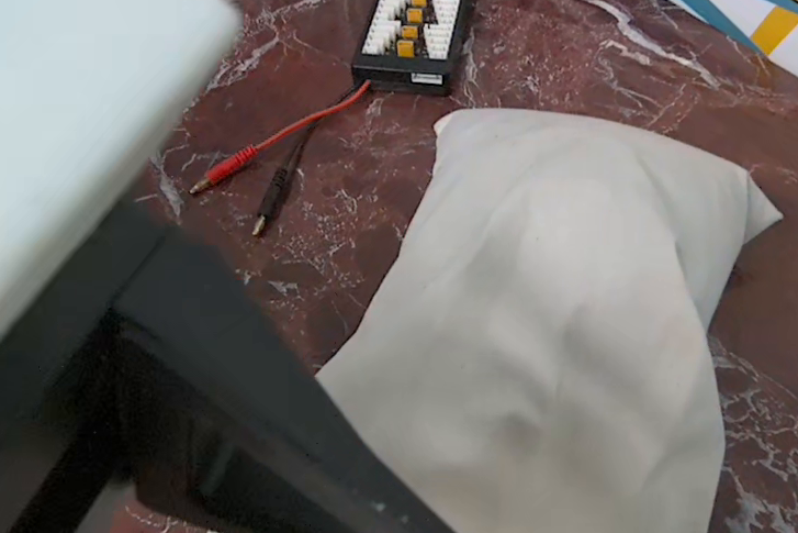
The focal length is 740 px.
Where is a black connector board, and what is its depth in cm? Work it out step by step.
Location: (408, 58)
Endpoints: (372, 10), (468, 25)
Size in pixels = sqrt((468 - 372)^2 + (25 - 10)^2) = 97 px
Actual size: about 7.0 cm
Distance from the camera = focal length * actual size / size in pixels = 740 * 7.0 / 97 = 53.4 cm
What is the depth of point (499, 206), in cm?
31.0
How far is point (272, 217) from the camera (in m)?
0.444
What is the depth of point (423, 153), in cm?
47.0
